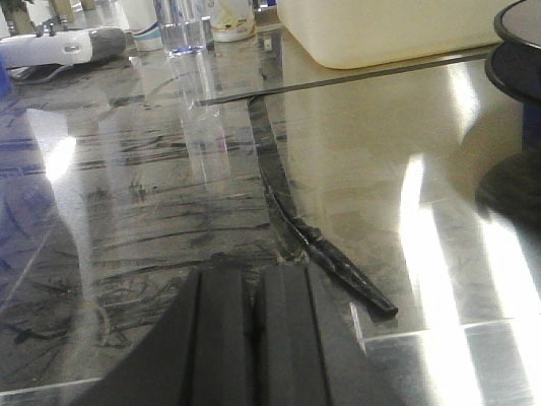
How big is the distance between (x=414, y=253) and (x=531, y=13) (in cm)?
19.4

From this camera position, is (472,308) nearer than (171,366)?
No

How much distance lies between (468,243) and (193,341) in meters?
0.192

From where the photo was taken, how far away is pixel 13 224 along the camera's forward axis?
316 mm

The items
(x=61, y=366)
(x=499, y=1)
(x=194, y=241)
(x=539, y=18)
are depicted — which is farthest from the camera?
(x=499, y=1)

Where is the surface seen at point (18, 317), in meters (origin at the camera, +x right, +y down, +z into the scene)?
(-0.120, 0.054, 0.238)

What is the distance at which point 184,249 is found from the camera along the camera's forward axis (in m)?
0.269

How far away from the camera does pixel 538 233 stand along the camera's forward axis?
245 millimetres

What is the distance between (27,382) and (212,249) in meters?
0.104

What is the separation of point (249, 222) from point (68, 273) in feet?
0.329

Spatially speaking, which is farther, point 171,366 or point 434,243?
point 434,243

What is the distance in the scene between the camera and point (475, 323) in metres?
0.202

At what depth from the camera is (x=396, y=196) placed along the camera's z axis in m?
0.288

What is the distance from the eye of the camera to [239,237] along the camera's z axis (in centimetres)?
27.3

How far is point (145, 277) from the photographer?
9.95 inches

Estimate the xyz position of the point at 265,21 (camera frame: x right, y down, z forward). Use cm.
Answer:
(-0.8, -28.9, 78.5)

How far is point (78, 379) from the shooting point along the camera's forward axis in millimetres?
201

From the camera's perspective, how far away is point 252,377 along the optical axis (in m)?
0.080

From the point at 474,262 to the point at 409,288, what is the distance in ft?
0.114

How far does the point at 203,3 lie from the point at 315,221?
54.1 centimetres

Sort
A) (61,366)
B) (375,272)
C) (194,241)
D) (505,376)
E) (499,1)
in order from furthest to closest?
1. (499,1)
2. (194,241)
3. (375,272)
4. (61,366)
5. (505,376)

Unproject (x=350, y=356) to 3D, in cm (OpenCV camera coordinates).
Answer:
(1.3, 2.4, 8.2)

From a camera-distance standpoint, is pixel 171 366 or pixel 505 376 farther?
pixel 505 376
